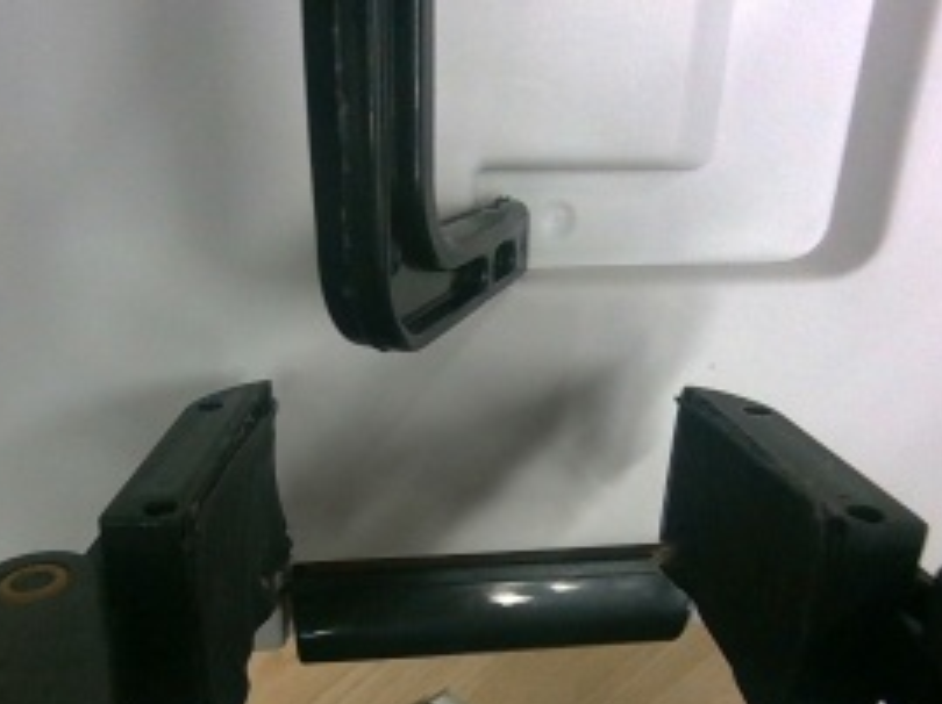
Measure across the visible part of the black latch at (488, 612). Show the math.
Real span ≈ 1.6 cm
Opposite edges: (485, 556), (491, 650)
Apparent span = √((491 - 485)² + (650 - 556)²) = 94 px
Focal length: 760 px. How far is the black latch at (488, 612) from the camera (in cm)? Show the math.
Depth = focal length · real span / apparent span = 760 · 1.6 / 94 = 12.9 cm
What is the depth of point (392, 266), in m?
0.068
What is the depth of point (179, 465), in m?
0.077
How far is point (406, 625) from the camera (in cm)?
12.4
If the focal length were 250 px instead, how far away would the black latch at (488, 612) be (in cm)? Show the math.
Depth = focal length · real span / apparent span = 250 · 1.6 / 94 = 4.3 cm
